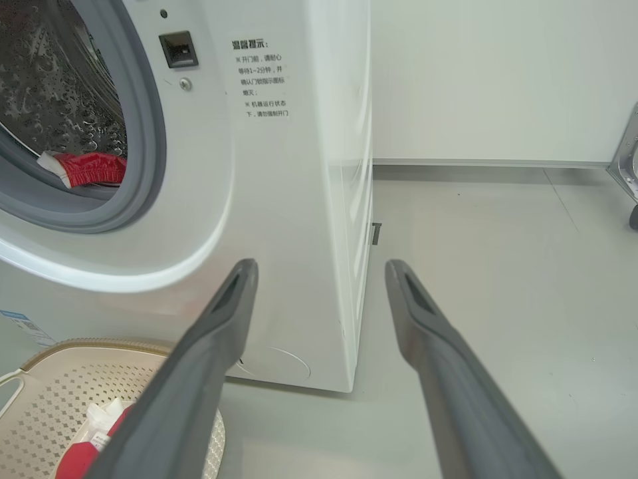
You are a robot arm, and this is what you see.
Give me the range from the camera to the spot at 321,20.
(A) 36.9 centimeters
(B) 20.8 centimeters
B
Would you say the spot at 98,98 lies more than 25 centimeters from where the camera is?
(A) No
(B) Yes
B
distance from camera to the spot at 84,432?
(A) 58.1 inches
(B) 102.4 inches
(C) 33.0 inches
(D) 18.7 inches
D
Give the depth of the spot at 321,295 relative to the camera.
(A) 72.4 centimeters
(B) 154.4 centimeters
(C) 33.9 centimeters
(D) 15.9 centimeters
C
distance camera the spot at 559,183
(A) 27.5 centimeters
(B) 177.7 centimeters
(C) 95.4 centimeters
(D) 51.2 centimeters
C
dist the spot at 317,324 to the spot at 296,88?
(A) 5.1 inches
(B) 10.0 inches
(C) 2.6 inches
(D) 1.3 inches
B
